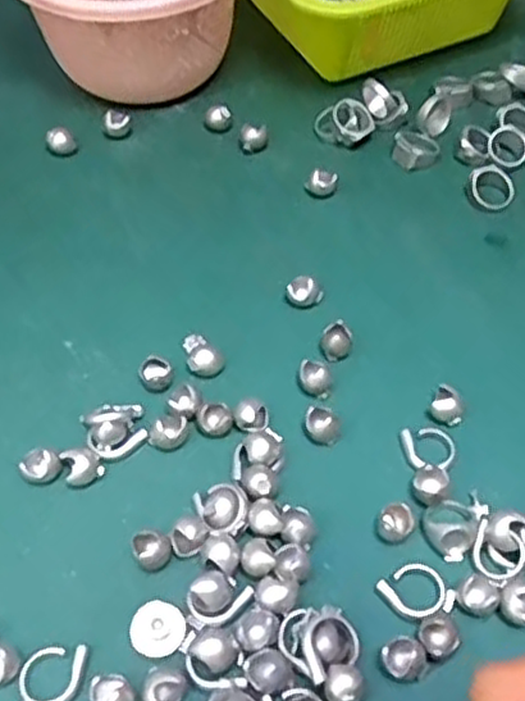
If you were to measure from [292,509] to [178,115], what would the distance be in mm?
299

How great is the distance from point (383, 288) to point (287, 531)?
0.159m

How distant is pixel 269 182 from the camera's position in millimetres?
501

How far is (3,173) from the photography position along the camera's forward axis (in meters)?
0.504

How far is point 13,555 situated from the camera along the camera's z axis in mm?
354

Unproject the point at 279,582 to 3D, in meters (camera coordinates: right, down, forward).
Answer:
(0.007, 0.094, 0.330)

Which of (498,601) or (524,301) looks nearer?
(498,601)

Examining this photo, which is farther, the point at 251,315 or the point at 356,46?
the point at 356,46

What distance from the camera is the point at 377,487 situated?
14.37 inches

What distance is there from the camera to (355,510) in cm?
35.7

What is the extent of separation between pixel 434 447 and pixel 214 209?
201mm

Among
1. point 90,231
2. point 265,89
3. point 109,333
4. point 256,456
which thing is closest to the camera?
point 256,456

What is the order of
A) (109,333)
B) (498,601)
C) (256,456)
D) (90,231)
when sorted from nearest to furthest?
(498,601)
(256,456)
(109,333)
(90,231)

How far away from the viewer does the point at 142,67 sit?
50.6 centimetres

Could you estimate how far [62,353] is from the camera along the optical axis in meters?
0.420

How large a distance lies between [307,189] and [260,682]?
11.20 inches

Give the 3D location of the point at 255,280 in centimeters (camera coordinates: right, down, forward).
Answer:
(-0.4, -3.9, 45.4)

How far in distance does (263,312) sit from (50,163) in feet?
0.579

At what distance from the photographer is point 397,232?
1.559 ft

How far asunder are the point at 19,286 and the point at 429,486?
0.792 feet

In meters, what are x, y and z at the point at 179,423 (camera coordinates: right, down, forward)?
(-0.038, 0.034, 0.381)

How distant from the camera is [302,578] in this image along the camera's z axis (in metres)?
0.333
